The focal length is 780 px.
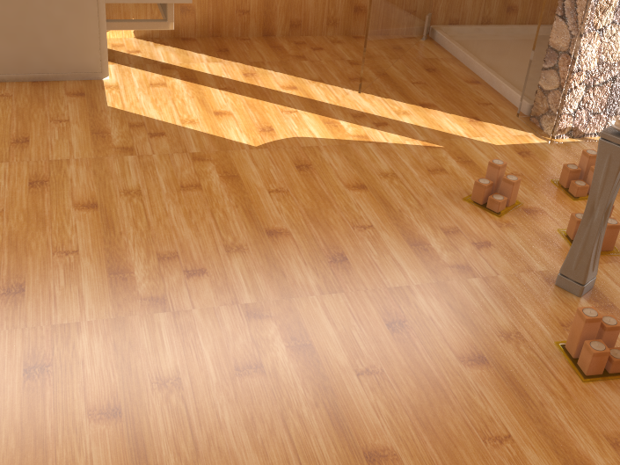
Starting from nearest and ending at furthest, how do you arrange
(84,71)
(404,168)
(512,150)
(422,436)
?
(422,436) → (404,168) → (512,150) → (84,71)

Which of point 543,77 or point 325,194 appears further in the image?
point 543,77

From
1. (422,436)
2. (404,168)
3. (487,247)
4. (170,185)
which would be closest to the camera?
(422,436)

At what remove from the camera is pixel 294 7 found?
3.65 metres

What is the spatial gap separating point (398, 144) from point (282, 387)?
1.32m

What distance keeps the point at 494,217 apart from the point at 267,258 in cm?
75

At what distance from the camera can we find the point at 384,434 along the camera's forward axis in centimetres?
161

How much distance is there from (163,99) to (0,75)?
0.62 meters

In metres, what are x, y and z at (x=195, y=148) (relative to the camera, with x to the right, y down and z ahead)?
(-0.39, -0.28, 2.62)

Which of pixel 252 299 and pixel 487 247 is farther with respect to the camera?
pixel 487 247

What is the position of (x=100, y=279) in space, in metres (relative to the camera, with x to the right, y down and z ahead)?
(-0.53, 0.12, 1.97)

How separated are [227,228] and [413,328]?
2.07ft

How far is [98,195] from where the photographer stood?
7.59 feet

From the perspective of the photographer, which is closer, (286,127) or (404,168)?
(404,168)

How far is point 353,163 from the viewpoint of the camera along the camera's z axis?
2.63 metres

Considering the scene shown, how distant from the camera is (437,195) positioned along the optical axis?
249 centimetres

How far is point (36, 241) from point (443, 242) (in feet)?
3.70

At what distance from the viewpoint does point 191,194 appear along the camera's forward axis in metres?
2.37

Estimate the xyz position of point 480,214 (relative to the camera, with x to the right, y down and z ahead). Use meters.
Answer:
(0.53, -0.06, 2.41)

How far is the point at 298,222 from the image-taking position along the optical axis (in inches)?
89.6

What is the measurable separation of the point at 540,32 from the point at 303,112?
3.07 feet

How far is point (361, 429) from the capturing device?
1613mm

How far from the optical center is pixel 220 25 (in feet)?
11.8
